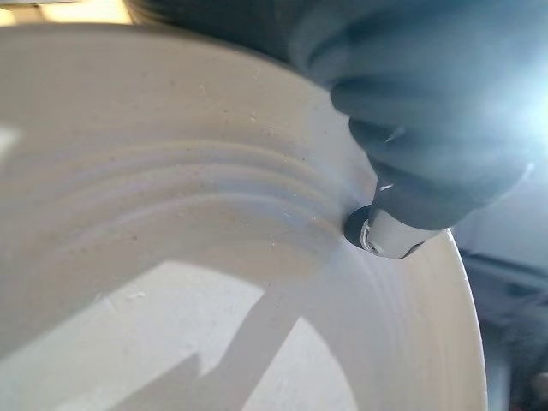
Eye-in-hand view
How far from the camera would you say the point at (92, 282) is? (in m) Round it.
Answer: 0.07 metres
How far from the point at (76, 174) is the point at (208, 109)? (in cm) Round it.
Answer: 4 centimetres
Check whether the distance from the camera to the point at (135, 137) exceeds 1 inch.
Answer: yes
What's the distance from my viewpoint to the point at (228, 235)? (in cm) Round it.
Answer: 9 centimetres
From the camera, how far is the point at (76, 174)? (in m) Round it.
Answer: 0.07 metres
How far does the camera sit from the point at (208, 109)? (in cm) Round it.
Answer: 8 centimetres
